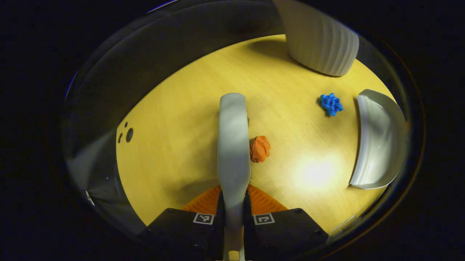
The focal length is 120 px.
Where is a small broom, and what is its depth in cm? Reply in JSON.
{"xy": [233, 144], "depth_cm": 12.9}
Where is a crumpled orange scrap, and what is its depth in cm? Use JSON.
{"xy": [259, 148], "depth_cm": 14.3}
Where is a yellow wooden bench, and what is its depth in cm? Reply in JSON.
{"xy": [174, 144], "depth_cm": 21.0}
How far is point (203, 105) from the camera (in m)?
0.222
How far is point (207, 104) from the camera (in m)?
0.219
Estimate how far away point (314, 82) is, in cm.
16.9
